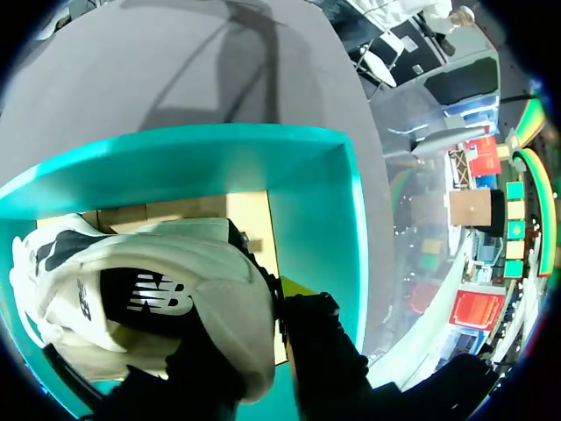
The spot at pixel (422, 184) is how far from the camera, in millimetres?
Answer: Around 1996 mm
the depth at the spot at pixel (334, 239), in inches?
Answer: Around 5.0 in
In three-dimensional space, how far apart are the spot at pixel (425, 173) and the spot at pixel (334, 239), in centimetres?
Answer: Around 302.3 cm
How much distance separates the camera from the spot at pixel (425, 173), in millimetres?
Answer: Around 2069 mm
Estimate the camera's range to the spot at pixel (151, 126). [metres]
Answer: Around 0.176 m
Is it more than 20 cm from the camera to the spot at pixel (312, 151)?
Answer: No
